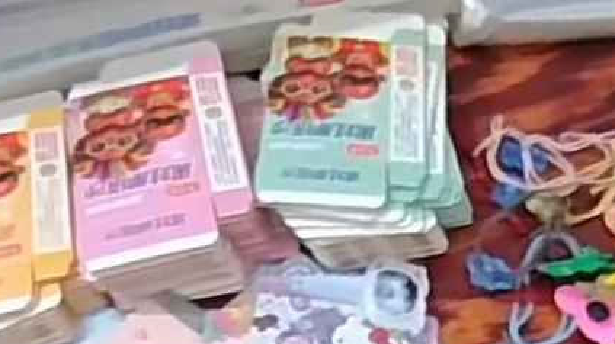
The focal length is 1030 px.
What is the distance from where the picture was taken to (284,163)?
1.686 ft

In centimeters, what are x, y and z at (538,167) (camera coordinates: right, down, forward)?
(12.6, -0.2, 56.1)

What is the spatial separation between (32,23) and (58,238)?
0.149 metres

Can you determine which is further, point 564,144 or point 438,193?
point 564,144

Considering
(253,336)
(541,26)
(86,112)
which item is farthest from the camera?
(541,26)

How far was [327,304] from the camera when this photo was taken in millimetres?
497

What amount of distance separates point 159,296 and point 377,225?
112 mm

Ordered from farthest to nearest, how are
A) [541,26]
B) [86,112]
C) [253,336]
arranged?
[541,26], [86,112], [253,336]

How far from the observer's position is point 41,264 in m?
0.486

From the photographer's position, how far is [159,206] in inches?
19.53

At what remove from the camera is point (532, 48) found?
635 mm

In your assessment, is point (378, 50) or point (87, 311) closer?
point (87, 311)

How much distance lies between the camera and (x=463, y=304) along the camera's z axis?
51.5 centimetres

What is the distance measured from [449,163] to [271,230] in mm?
97

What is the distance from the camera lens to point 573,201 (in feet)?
1.774

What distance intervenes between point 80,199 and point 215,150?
71 millimetres

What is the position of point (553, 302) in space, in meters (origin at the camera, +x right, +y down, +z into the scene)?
(0.121, 0.064, 0.506)

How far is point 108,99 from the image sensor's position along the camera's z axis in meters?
0.547

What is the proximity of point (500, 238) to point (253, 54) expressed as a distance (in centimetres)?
18.8

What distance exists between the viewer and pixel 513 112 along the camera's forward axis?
1.948ft

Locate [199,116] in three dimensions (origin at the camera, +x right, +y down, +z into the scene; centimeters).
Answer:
(-5.6, -2.9, 53.3)

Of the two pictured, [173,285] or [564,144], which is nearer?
[173,285]

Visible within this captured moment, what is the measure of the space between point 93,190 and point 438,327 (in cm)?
18.1
